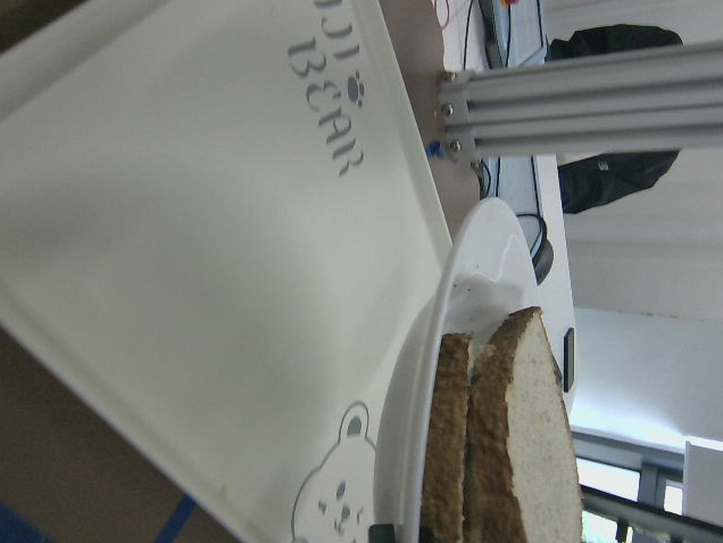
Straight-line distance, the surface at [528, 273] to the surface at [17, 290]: 215 mm.
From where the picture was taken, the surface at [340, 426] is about 323 mm away.
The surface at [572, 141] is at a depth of 391 mm.
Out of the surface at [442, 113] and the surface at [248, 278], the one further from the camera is the surface at [442, 113].
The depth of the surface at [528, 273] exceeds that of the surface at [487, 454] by 107 mm.
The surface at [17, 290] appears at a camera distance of 172 mm.
